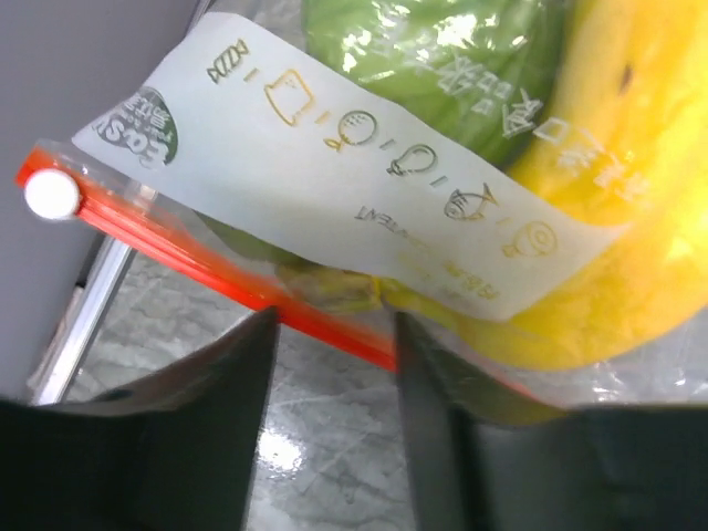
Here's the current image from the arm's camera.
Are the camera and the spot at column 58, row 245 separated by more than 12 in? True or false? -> false
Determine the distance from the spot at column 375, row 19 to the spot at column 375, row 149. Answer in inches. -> 1.4 in
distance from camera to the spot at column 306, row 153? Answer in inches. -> 4.5 in
